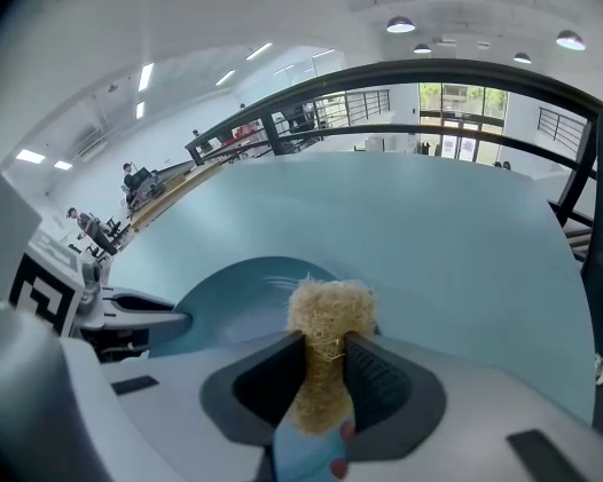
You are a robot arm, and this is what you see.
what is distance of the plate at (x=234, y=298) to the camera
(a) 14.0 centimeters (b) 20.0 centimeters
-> b
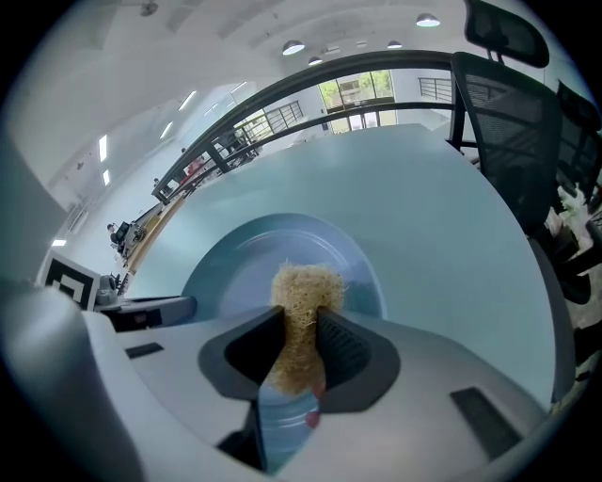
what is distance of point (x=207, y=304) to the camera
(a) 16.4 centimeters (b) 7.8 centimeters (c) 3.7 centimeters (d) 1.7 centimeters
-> a
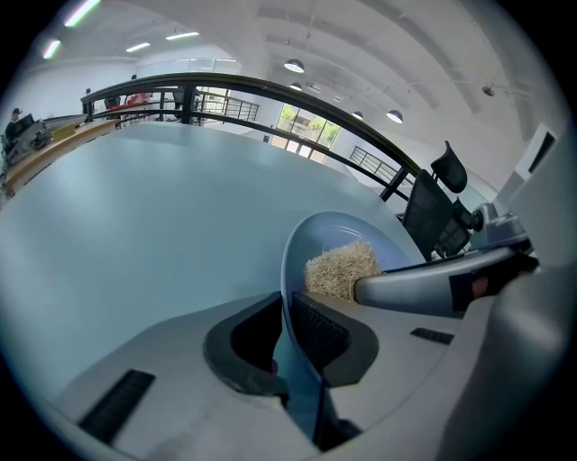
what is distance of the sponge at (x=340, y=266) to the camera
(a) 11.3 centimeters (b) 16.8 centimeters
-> a
